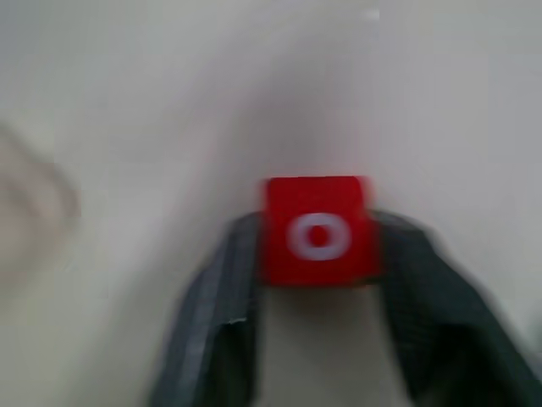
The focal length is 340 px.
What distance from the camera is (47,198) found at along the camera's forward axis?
10.7 cm

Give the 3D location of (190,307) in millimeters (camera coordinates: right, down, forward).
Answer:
(-15, 20, 64)

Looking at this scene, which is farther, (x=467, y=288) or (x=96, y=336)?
(x=96, y=336)

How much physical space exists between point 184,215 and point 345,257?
0.050 meters

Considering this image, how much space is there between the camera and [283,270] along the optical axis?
0.287 ft

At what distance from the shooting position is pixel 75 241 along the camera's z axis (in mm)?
103

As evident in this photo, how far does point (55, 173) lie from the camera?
0.110 meters

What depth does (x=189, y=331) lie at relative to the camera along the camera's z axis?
0.060 meters

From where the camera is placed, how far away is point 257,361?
2.85 inches

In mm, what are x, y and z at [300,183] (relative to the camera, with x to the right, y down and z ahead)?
(10, -6, 97)

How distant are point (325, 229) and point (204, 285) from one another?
0.037 meters

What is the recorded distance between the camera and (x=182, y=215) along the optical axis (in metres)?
0.104

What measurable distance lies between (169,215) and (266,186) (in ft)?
0.104

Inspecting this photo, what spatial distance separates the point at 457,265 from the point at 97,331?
0.102m

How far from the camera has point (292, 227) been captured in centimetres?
9.1

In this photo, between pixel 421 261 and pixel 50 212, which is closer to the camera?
pixel 421 261

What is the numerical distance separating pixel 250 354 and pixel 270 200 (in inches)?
1.65

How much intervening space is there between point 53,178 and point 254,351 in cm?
8.7

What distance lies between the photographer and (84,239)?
103mm

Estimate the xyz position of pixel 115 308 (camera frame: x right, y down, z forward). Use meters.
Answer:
(-0.044, 0.030, 0.095)
